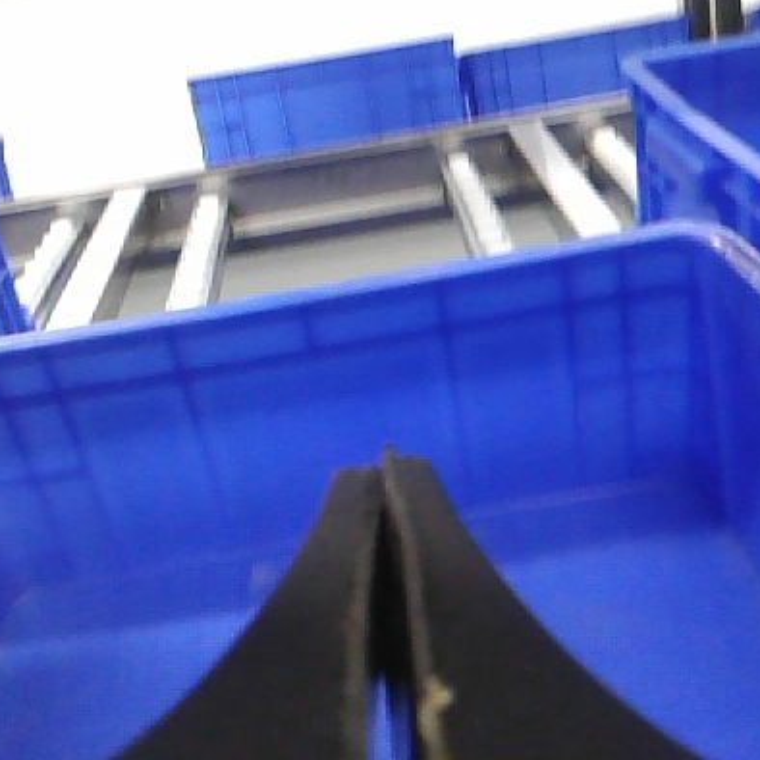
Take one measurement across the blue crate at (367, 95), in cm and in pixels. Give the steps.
Actual size ≈ 42.3 cm
Edges: (199, 124), (458, 82)
Apparent size = sqrt((458 - 199)^2 + (124 - 82)^2) = 262 px
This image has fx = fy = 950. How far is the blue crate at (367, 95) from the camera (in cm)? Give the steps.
Depth = focal length * actual size / apparent size = 950 * 42.3 / 262 = 153.4 cm
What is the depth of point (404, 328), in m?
0.486
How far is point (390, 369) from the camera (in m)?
0.496
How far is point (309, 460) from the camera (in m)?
0.519
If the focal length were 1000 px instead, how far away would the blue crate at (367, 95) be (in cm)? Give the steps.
Depth = focal length * actual size / apparent size = 1000 * 42.3 / 262 = 161.5 cm
